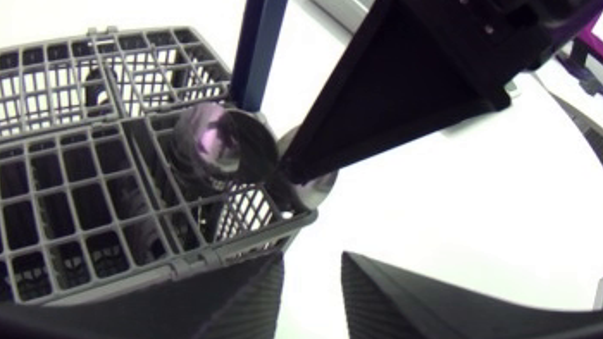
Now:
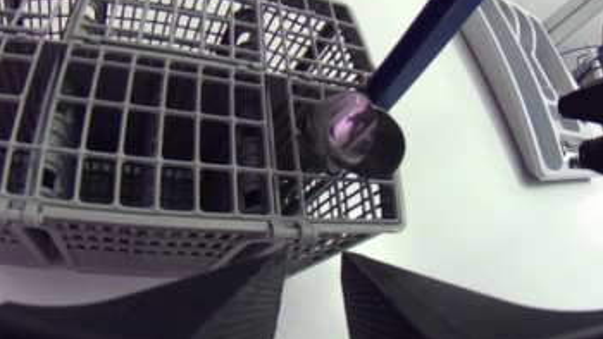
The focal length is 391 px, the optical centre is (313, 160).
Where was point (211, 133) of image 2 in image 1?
[87, 198]
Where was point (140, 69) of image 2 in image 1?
[2, 163]
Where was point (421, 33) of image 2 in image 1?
[256, 17]
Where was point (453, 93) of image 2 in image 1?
hidden
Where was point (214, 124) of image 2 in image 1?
[86, 189]
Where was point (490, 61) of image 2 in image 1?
hidden
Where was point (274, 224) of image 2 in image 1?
[176, 264]
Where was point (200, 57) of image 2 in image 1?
[55, 130]
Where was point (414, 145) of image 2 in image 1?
hidden
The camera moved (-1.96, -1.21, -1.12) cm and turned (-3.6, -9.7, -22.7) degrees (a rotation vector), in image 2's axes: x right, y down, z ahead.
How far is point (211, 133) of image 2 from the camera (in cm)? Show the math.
Match in image 1: (87, 198)
Lens distortion: too large to triangulate
Depth by eye ≈ 15.4 cm
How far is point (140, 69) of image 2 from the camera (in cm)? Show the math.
Match in image 1: (2, 163)
Lens distortion: too large to triangulate
Depth by eye ≈ 14.3 cm
